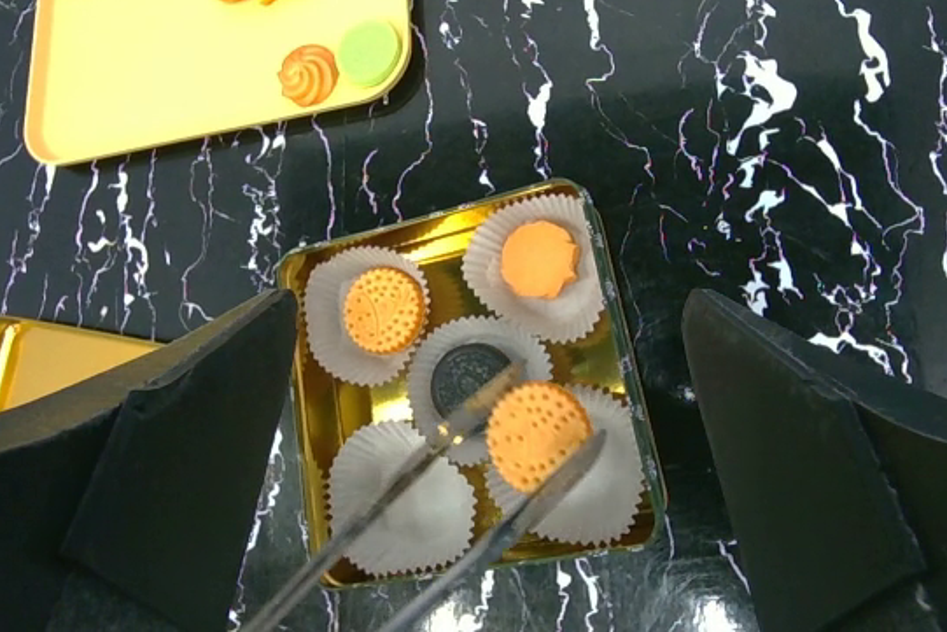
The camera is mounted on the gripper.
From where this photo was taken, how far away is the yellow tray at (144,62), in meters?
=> about 0.494 m
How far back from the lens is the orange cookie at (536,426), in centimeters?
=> about 30.3 cm
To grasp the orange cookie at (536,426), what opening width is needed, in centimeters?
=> about 4.5 cm
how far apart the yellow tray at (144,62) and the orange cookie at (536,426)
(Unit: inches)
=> about 15.4 in
